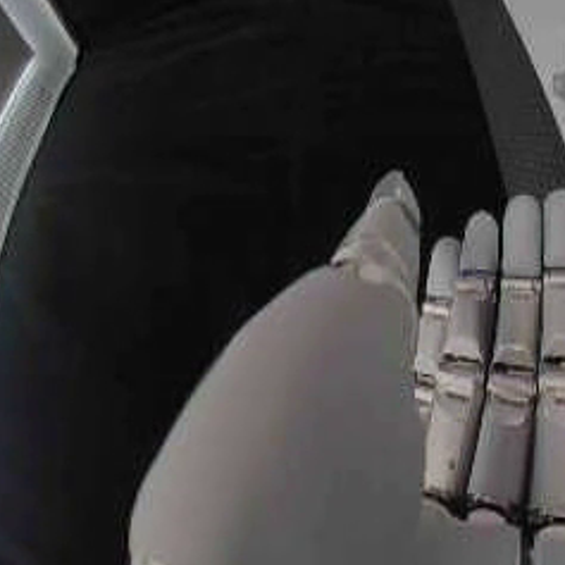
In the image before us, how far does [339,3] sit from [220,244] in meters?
0.920

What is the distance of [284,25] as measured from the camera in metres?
1.137

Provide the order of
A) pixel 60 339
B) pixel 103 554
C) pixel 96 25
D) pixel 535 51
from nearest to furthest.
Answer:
pixel 535 51, pixel 103 554, pixel 60 339, pixel 96 25

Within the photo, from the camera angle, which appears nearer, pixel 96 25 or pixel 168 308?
pixel 168 308

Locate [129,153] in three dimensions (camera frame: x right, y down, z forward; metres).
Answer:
(-0.562, -0.369, 1.103)

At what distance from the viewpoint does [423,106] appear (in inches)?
32.00

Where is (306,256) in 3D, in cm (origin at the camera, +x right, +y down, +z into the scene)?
(5.5, -4.9, 76.0)

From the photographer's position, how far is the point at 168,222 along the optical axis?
924 mm

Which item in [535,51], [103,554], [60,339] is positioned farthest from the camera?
[60,339]

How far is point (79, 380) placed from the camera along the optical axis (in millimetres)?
829

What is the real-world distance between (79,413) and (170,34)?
1.341 m

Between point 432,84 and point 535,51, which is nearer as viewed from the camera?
point 535,51

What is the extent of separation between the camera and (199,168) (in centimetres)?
96.9

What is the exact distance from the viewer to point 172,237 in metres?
0.900

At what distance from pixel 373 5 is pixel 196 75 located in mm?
696

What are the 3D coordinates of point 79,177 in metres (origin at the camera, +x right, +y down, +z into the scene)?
(-0.811, -0.330, 1.158)

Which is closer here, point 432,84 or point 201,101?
point 432,84

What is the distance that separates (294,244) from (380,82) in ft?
1.647

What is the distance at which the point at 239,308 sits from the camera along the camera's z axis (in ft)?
2.502

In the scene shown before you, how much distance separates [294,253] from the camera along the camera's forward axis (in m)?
0.772

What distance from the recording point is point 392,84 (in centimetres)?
87.5

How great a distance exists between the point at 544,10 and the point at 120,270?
1027mm

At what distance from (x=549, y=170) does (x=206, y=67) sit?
4.022ft
